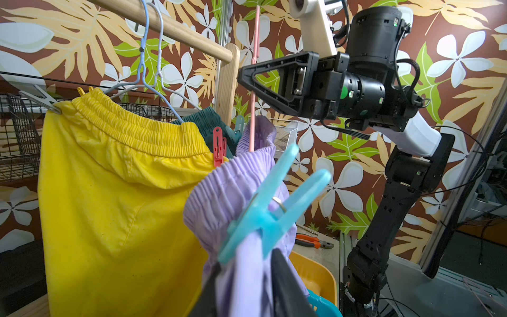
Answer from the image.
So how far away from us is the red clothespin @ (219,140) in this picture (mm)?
245 mm
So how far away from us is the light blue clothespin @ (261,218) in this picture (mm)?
85 mm
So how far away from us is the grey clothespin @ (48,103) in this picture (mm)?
308 mm
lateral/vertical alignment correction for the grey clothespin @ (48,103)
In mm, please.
Left 353 mm, up 26 mm
